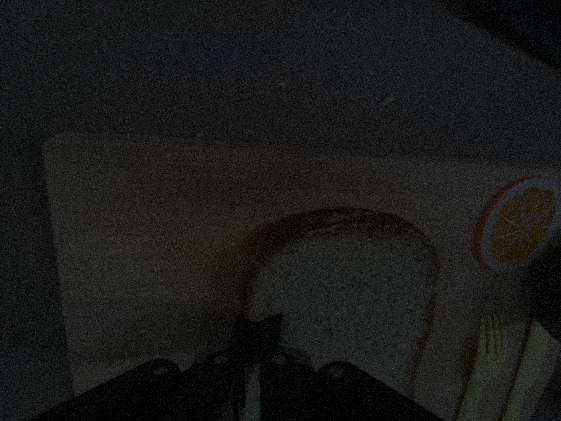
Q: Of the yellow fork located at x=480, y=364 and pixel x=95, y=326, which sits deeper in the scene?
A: The yellow fork located at x=480, y=364
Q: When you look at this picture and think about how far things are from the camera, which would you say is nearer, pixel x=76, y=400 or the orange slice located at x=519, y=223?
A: Pixel x=76, y=400
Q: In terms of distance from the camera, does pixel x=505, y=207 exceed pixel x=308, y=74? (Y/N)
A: Y
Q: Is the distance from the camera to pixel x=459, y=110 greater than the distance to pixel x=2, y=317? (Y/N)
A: Y
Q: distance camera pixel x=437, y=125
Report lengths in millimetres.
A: ~175 millimetres
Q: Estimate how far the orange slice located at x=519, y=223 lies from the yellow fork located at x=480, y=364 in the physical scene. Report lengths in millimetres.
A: ~95 millimetres
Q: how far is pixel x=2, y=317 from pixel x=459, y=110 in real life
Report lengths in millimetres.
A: ~239 millimetres
